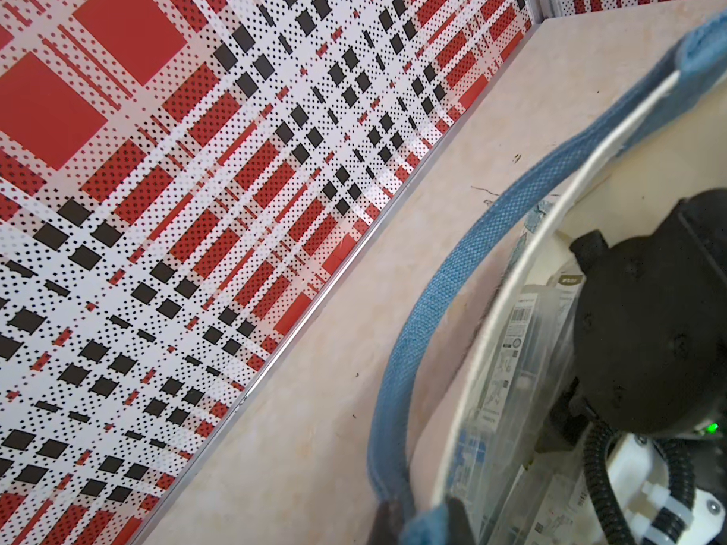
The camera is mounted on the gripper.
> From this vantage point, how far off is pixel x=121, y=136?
0.474 metres.
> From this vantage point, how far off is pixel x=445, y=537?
0.073 metres.
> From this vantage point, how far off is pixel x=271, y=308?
0.633 metres.
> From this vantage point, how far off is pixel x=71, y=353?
0.501 metres.
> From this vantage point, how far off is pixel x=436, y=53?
0.671 metres.
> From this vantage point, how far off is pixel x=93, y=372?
0.519 metres.
